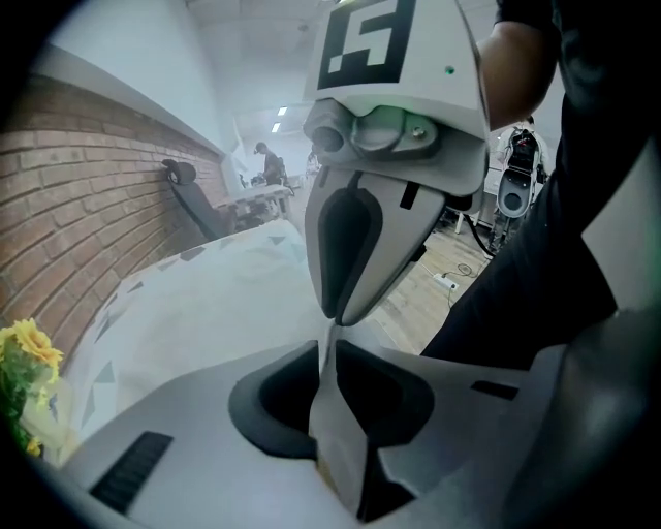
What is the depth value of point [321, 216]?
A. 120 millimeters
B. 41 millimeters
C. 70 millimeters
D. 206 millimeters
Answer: A. 120 millimeters
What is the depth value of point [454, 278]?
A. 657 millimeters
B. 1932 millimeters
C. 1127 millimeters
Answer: C. 1127 millimeters
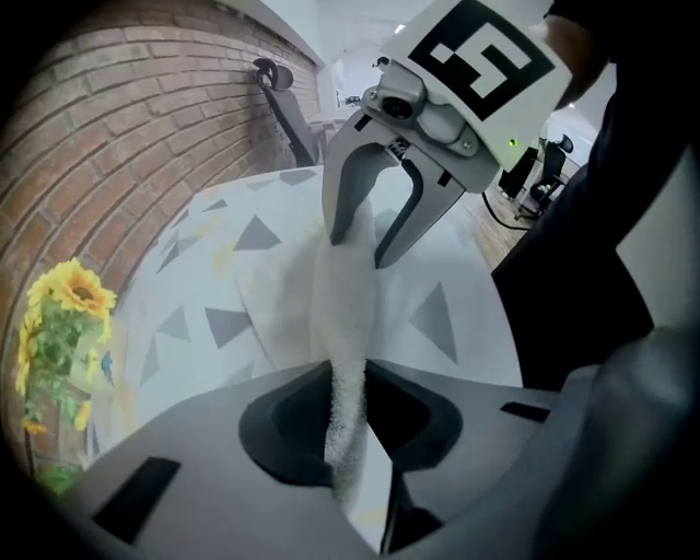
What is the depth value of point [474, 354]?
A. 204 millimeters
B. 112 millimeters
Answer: B. 112 millimeters
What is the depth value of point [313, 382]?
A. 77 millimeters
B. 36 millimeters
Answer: A. 77 millimeters
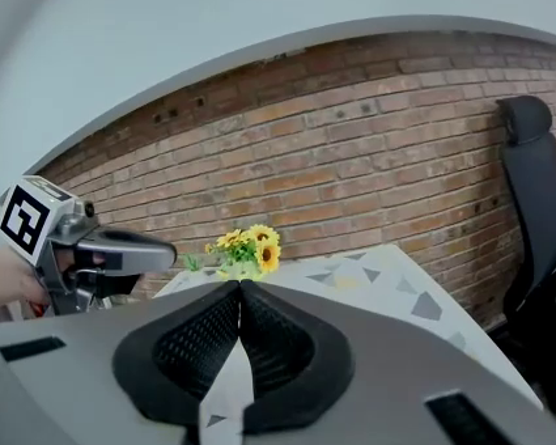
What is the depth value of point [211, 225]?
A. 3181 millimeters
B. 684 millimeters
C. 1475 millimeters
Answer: B. 684 millimeters
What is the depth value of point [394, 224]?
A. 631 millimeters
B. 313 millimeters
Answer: A. 631 millimeters
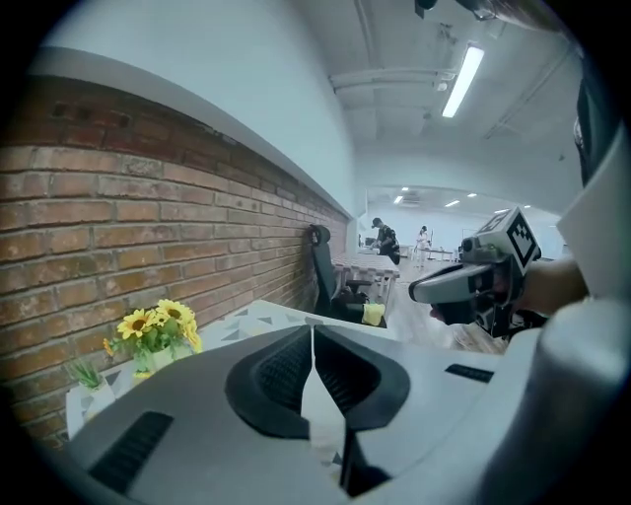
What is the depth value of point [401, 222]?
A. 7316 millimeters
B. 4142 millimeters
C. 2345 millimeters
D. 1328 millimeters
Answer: B. 4142 millimeters
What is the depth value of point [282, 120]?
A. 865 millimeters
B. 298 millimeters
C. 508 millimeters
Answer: C. 508 millimeters
